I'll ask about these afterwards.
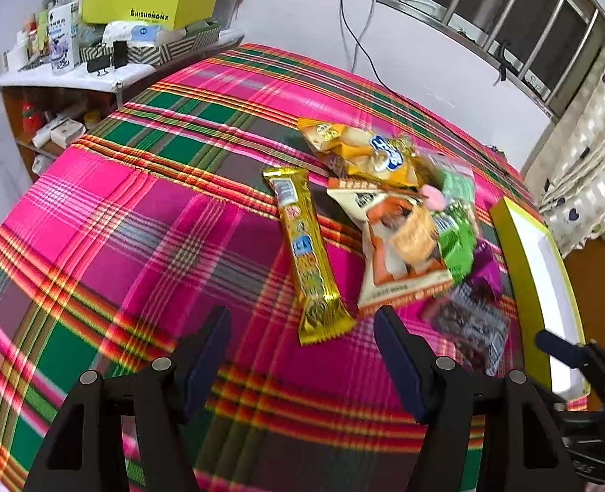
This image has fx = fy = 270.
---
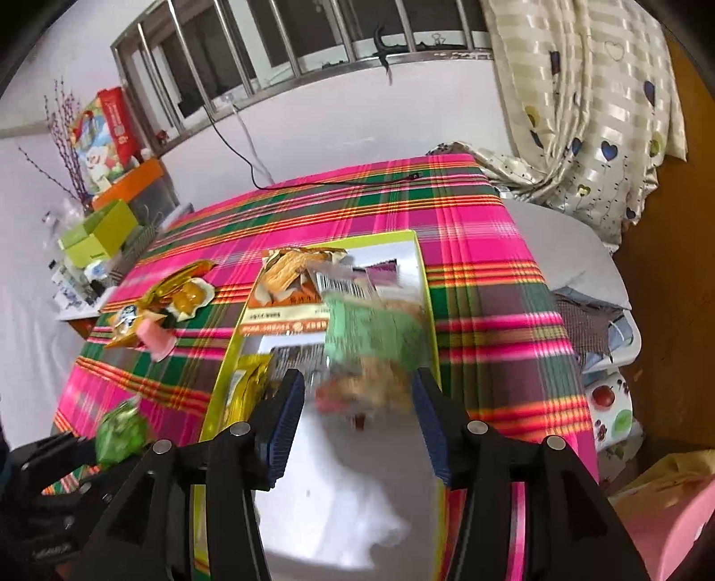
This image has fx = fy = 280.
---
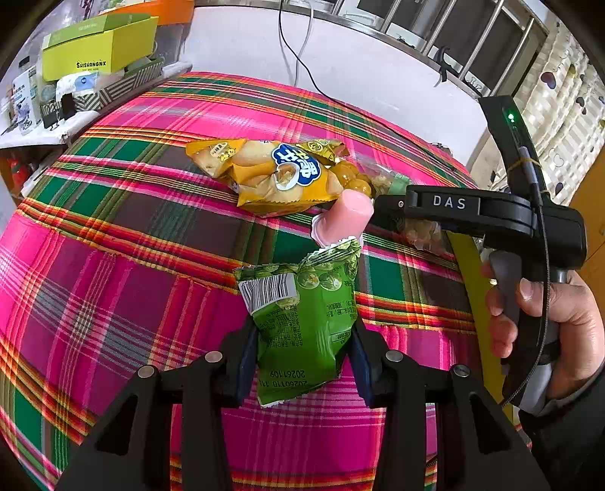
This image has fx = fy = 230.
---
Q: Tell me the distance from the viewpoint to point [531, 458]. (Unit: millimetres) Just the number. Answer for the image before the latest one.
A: 62
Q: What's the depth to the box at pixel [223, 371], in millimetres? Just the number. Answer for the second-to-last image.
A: 190
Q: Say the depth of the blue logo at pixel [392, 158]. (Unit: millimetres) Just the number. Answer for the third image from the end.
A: 213
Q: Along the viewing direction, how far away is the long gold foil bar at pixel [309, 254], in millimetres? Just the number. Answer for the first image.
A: 164
